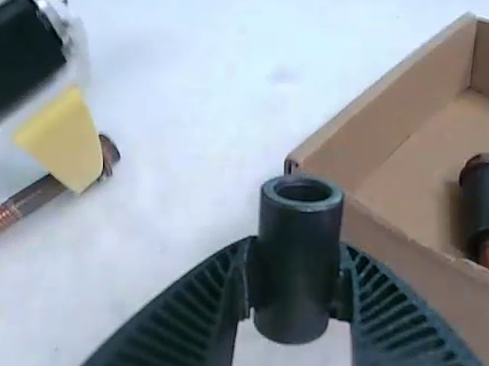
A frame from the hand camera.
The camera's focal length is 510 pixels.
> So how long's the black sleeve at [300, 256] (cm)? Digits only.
4
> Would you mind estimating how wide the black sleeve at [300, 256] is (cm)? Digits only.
2
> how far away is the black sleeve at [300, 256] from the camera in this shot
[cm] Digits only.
12
